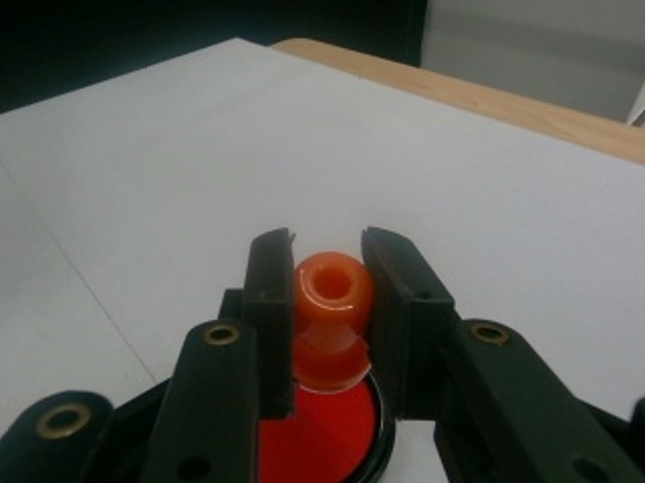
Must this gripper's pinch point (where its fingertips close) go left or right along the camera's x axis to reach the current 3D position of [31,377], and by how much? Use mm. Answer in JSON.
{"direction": "left", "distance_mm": 125}

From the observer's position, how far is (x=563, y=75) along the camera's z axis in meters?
1.414

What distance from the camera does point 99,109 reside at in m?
0.377

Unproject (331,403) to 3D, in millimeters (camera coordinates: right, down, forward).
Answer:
(3, 57, 156)

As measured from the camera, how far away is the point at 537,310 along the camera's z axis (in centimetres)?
20.2

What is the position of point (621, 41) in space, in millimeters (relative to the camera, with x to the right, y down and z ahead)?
(833, -561, 1283)

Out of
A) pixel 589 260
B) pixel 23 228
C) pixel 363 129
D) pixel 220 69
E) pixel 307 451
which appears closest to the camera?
pixel 307 451

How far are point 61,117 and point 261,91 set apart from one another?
177 mm

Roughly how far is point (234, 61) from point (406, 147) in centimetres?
23.9

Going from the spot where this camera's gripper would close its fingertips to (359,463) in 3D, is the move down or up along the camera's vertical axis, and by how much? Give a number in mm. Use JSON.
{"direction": "down", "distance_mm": 64}

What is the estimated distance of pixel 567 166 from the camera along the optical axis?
0.955 ft

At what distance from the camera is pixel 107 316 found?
20.2 centimetres

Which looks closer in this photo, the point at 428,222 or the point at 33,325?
the point at 33,325

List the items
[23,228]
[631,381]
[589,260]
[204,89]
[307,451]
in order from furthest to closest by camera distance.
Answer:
1. [204,89]
2. [23,228]
3. [589,260]
4. [631,381]
5. [307,451]

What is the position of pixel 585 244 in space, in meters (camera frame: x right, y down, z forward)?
(0.134, 0.002, 0.234)

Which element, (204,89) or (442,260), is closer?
(442,260)

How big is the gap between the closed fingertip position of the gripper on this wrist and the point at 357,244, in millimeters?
127

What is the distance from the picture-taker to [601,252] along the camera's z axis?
23.0 cm

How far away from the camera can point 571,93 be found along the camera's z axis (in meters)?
1.425

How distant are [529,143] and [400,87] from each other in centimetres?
16.0

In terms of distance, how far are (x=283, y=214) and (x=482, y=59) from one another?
1.514m

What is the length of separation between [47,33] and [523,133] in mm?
494

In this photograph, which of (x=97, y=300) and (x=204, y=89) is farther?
(x=204, y=89)

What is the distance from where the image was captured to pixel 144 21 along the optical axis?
552 millimetres

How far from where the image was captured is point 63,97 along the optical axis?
1.305ft

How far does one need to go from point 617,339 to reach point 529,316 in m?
0.034

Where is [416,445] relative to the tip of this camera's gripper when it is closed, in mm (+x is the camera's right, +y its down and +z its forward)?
(33, 66, 44)
